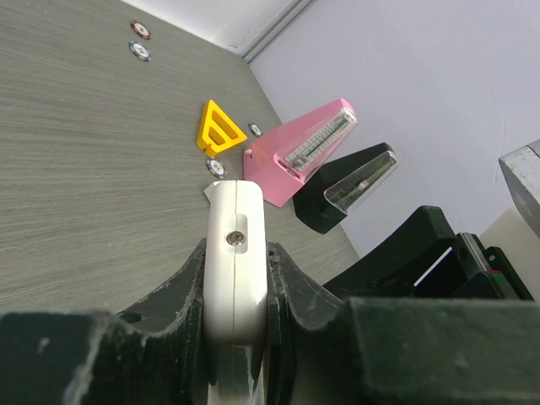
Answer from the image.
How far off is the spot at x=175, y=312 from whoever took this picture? Approx. 3.0 in.
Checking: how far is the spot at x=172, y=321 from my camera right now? Approx. 2.6 in.
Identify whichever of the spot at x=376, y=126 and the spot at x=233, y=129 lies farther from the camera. The spot at x=376, y=126.
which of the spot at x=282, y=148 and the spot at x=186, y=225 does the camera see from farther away The spot at x=282, y=148.
